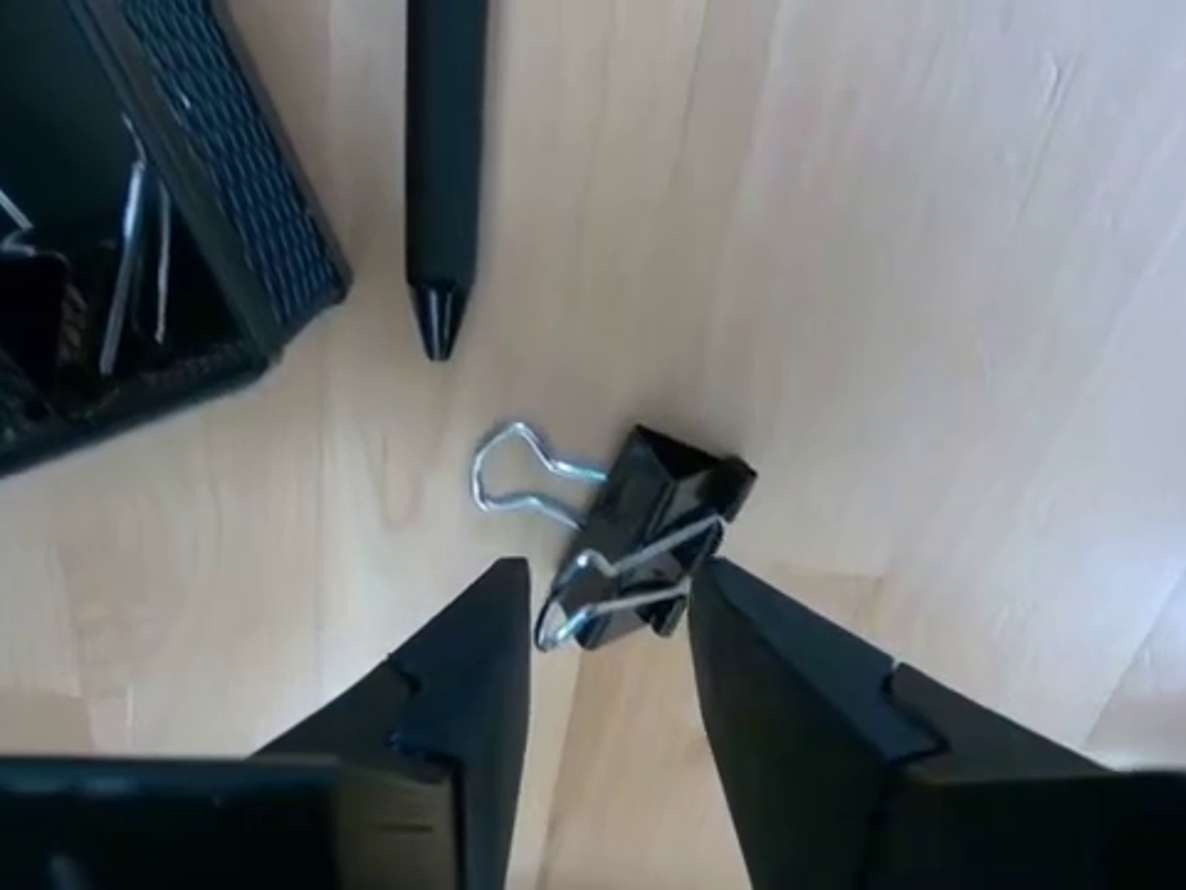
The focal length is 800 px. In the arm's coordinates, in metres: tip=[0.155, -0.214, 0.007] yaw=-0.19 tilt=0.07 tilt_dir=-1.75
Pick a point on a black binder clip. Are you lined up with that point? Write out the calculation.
Black binder clip: at (670, 490)
Going straight down, the gripper lands at: (581, 533)
Gap right in the image ~ 0.012 m
Gap up in the image ~ 0.011 m
Image right, in the arm's axes = (cos(yaw), sin(yaw)) = (cos(-0.19), sin(-0.19)) = (0.982, -0.189)
Image up, in the arm's axes = (-sin(yaw), cos(yaw)) = (0.189, 0.982)
Move = gap right * image right + gap up * image up = 0.012 * (0.982, -0.189) + 0.011 * (0.189, 0.982) = (0.014, 0.009) m
Target = tip + move = (0.155, -0.214) + (0.014, 0.009) = (0.169, -0.205) m
Length of the move = sqrt(0.014**2 + 0.009**2) = 0.017 m
Lined up (within 0.02 m)? 0.017 < 0.02, so yes
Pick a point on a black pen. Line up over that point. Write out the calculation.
Black pen: at (445, 40)
Going straight down, the gripper lands at: (581, 533)
Gap right in the image ~ -0.018 m
Gap up in the image ~ 0.069 m
Image right, in the arm's axes = (cos(yaw), sin(yaw)) = (cos(-0.19), sin(-0.19)) = (0.982, -0.189)
Image up, in the arm's axes = (-sin(yaw), cos(yaw)) = (0.189, 0.982)
Move = gap right * image right + gap up * image up = -0.018 * (0.982, -0.189) + 0.069 * (0.189, 0.982) = (-0.005, 0.071) m
Target = tip + move = (0.155, -0.214) + (-0.005, 0.071) = (0.150, -0.143) m
Length of the move = sqrt((-0.005)**2 + 0.071**2) = 0.071 m
Lined up already (within 0.02 m)? 0.071 >= 0.02, so no
